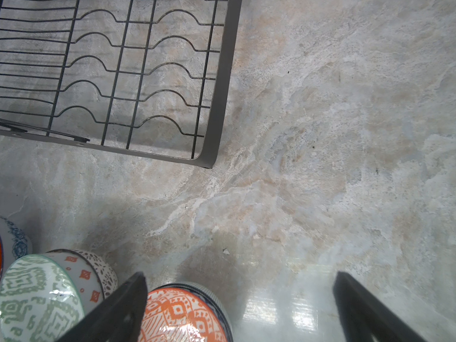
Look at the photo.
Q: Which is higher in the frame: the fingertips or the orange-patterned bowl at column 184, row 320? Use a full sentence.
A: The fingertips are higher in the frame.
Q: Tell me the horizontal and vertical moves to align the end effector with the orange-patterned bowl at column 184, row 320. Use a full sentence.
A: In the plane perpendicular to the gripper's axis, the tool must move to align with the orange-patterned bowl at column 184, row 320 by 50 millimetres left and 107 millimetres down.
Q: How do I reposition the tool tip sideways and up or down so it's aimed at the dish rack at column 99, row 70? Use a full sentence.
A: You point straight at the dish rack at column 99, row 70 after moving 211 millimetres left and 79 millimetres up.
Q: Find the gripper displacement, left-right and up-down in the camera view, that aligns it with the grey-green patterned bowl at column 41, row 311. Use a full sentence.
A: The lateral and vertical move bringing the gripper in line with the grey-green patterned bowl at column 41, row 311 is 234 millimetres left and 158 millimetres down.
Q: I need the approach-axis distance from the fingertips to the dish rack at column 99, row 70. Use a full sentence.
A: Depth-wise, along the approach, the dish rack at column 99, row 70 lies in front of the fingers by 273 millimetres.
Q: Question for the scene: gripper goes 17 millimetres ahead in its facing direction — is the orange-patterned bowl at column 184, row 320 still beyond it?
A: yes
